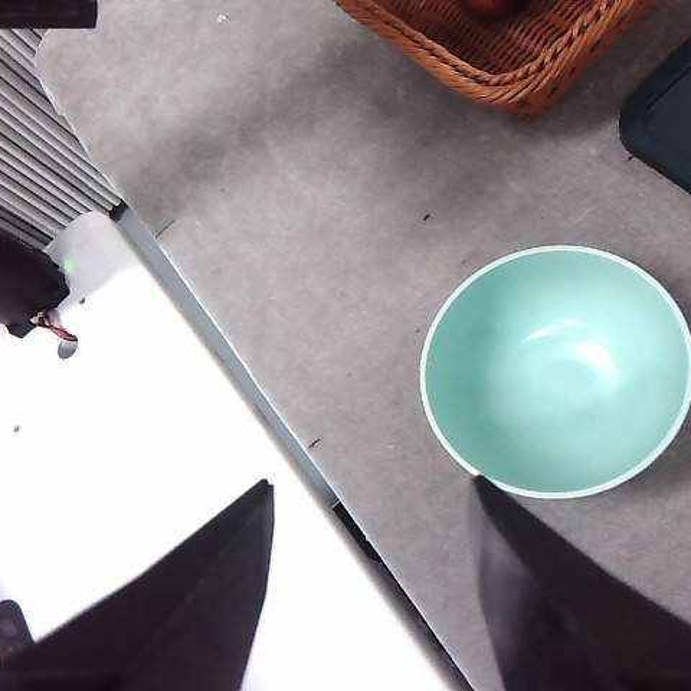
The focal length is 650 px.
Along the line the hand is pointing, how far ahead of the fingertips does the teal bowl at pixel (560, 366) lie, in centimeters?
21.2
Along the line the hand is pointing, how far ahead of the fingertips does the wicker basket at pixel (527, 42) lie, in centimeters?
35.6
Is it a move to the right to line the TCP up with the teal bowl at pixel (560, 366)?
yes
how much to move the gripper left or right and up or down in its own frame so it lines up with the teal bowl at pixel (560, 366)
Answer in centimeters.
10.1 to the right; 6.3 down
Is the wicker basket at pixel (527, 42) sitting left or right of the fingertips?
right
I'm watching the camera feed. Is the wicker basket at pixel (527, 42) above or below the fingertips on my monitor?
above
